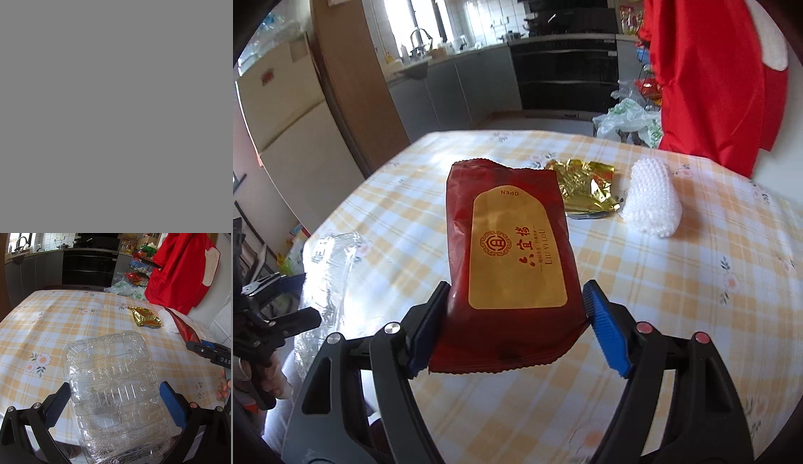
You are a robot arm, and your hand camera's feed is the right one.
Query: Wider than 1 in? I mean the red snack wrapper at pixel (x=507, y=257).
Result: Yes
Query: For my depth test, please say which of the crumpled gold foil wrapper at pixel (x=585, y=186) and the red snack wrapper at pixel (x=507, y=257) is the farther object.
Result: crumpled gold foil wrapper
